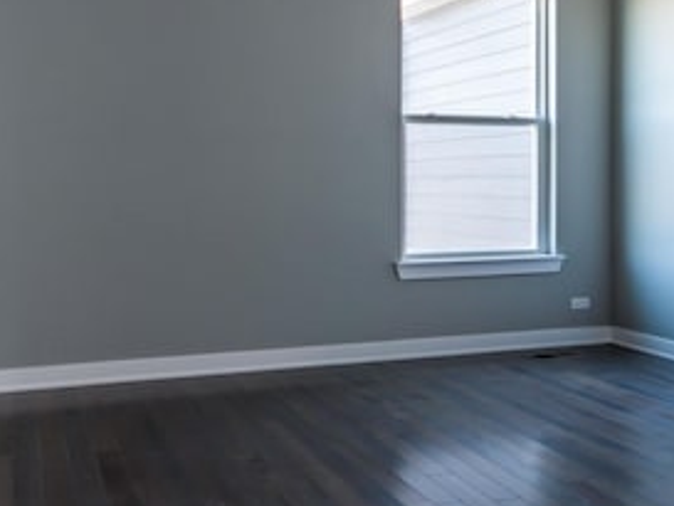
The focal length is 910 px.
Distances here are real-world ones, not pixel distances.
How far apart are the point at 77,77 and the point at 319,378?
2.02 meters

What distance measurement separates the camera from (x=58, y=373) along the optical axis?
485 cm

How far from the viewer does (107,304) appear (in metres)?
4.92

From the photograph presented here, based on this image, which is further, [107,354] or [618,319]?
[618,319]

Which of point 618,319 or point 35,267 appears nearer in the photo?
point 35,267

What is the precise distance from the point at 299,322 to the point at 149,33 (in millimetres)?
1792

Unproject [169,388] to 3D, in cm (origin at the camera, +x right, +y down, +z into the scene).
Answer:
(-84, 68, 477)

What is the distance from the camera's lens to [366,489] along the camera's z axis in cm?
322

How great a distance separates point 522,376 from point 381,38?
211 cm

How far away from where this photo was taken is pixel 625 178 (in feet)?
18.7

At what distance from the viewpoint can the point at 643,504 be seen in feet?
9.84

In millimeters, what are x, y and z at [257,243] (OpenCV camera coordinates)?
(-432, -62, 5145)

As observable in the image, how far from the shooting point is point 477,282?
559 cm

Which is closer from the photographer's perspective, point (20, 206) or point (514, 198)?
point (20, 206)

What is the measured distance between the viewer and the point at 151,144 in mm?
4932

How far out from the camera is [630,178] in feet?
18.5

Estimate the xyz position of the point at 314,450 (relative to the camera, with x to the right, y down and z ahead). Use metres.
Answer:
(-0.08, 0.78, 3.68)

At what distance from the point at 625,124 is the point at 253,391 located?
291 cm

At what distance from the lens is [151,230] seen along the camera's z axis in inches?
195

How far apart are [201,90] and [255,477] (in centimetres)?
239

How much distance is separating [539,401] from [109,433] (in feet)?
6.51
